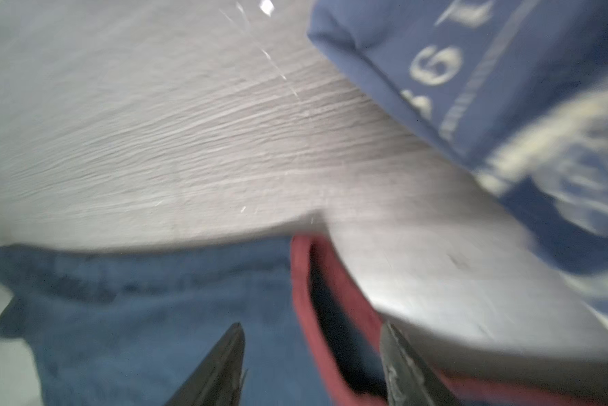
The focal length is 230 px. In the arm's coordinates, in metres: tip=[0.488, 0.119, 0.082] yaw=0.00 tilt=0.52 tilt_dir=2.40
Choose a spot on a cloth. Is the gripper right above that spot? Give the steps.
Cloth: pixel (121, 320)
Going straight down, the gripper lands at: (351, 271)
Offset right in the image ~ -0.259 m
Offset up in the image ~ -0.096 m
Image right, in the arm's axes = (cos(yaw), sin(yaw)) = (cos(0.00), sin(0.00)) = (1.000, 0.000)
Image up, in the arm's axes = (-sin(yaw), cos(yaw)) = (0.000, 1.000)
Move = offset right * image right + offset up * image up = -0.259 * (1.000, 0.000) + (-0.096) * (0.000, 1.000) = (-0.259, -0.096) m
Target = tip + move = (0.488, 0.119) + (-0.259, -0.096) = (0.229, 0.023) m
Distance to move = sqrt((-0.259)**2 + (-0.096)**2) = 0.276 m
Lined up (within 0.02 m)? 0.276 >= 0.02, so no
